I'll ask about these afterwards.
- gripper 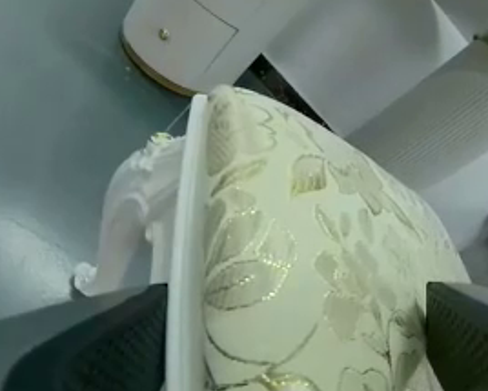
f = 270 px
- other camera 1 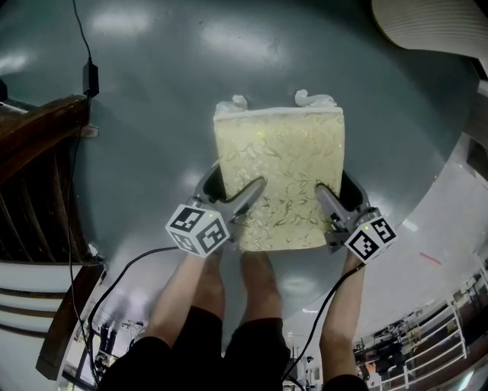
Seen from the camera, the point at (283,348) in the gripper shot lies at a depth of 0.080 meters.
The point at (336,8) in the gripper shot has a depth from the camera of 0.840 meters.
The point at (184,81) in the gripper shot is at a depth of 0.701 meters.
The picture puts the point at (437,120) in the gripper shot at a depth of 0.564 meters.
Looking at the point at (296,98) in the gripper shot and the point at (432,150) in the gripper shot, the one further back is the point at (296,98) in the gripper shot.
